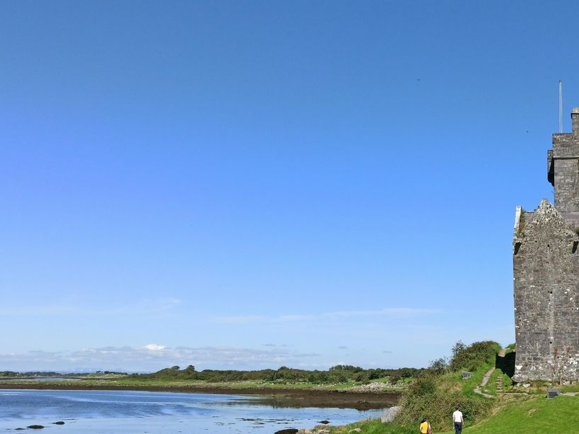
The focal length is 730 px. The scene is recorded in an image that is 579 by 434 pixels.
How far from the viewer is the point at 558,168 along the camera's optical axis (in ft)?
146

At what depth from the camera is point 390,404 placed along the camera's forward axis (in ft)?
234

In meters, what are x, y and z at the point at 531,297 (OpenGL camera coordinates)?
(12.09, -4.04, -34.80)

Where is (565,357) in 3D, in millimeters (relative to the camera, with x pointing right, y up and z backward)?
(13733, -6987, -33976)

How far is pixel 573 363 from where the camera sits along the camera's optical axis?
33.8 meters

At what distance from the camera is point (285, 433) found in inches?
1770

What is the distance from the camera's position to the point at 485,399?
3268 cm

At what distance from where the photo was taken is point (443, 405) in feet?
106

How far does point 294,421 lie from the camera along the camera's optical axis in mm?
59416

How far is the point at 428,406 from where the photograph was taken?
1315 inches

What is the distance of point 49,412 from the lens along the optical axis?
80.0 m

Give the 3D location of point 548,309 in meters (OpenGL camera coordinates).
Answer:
(12.87, -4.58, -34.42)
